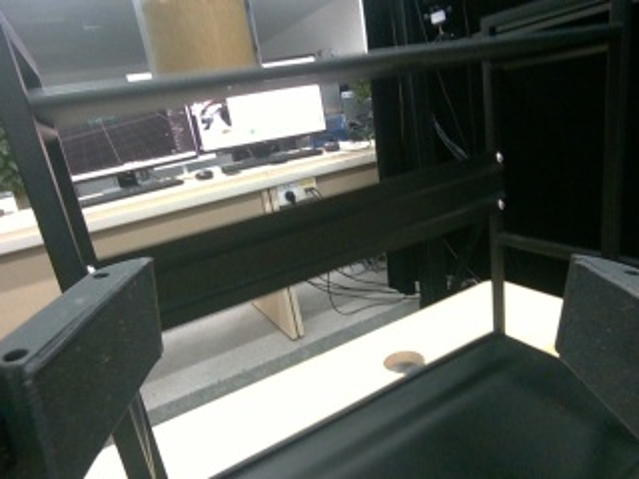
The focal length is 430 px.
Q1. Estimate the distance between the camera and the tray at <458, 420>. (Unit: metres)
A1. 0.33

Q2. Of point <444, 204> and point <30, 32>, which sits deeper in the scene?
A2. point <30, 32>

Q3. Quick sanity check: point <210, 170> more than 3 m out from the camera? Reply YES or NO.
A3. NO

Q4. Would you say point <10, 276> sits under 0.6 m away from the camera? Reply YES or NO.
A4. NO

